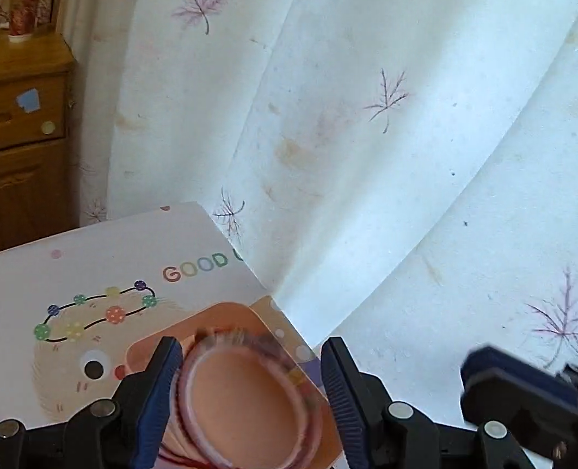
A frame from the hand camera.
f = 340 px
In this photo, of the surface at 452,62 and the surface at 130,162, the one closer to the camera is the surface at 452,62.
The distance between the lens and the surface at 513,150 is 156mm.
In this image, the depth of the surface at 455,207 is roughly 199mm.
Straight-line distance, the surface at 77,261 to the surface at 452,62: 405mm.
A string stretched from the surface at 130,162 to the surface at 455,207 would measure 366mm.
Comparing the surface at 324,77 with the surface at 356,154, the object at greater depth is the surface at 356,154.
The real-world distance between the surface at 324,77 and the surface at 356,154 is approximately 78mm.
By my estimate, the surface at 77,261 is 303mm from the camera.
